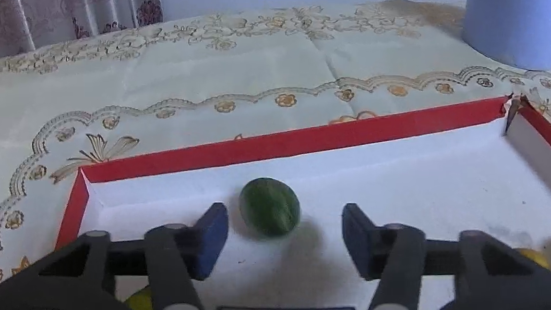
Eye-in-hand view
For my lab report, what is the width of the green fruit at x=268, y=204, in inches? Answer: The physical width of the green fruit at x=268, y=204 comes out to 1.3 in.
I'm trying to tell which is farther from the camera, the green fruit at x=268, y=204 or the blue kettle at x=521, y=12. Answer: Between the blue kettle at x=521, y=12 and the green fruit at x=268, y=204, the one that lies farther from the camera is the blue kettle.
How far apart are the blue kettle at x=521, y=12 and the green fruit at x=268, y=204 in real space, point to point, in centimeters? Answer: distance from the blue kettle at x=521, y=12 to the green fruit at x=268, y=204 is roughly 36.8 cm
